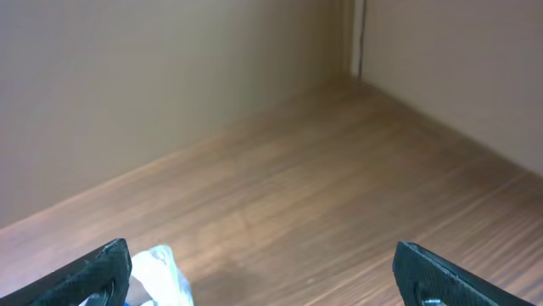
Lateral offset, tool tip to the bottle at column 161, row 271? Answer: Approximately 0.151 meters to the left.
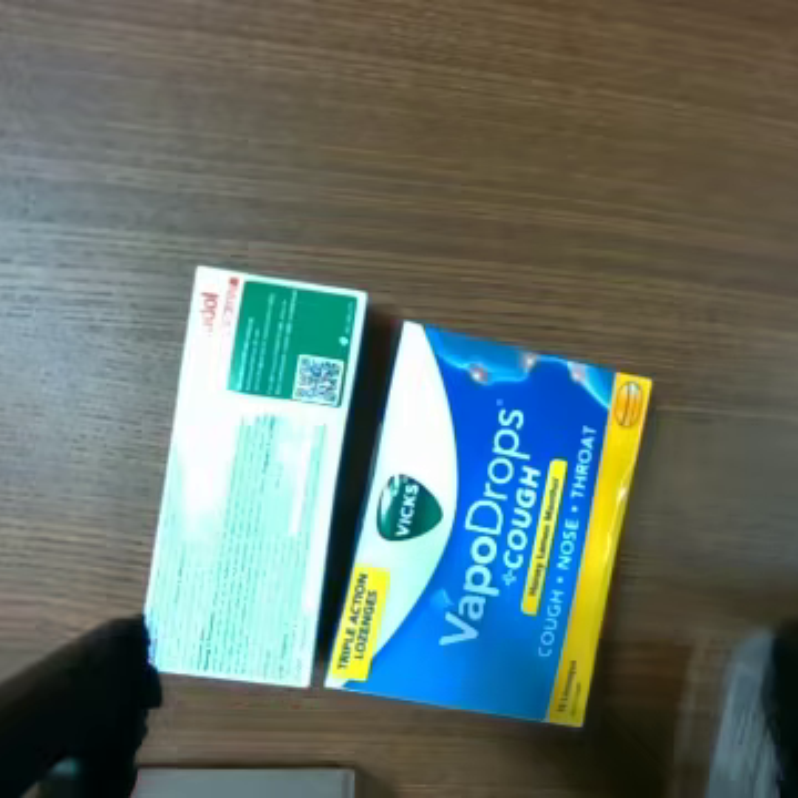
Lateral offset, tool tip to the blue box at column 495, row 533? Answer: Approximately 0.011 meters to the right.
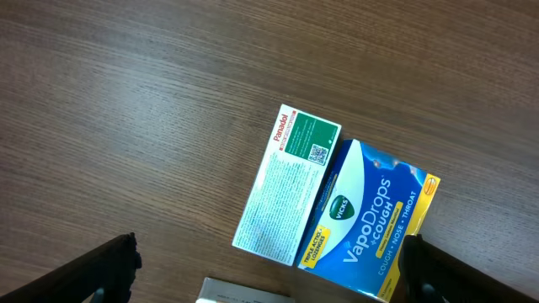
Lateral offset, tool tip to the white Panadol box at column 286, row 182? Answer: Approximately 0.014 meters to the right.
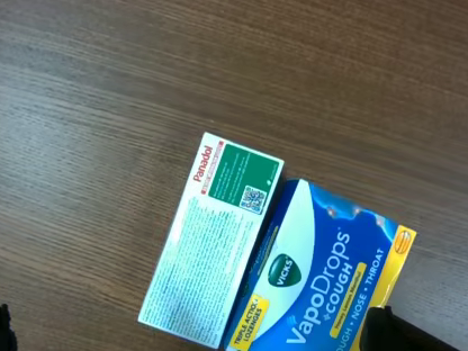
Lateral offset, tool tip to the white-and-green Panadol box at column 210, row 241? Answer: Approximately 0.014 meters to the right.
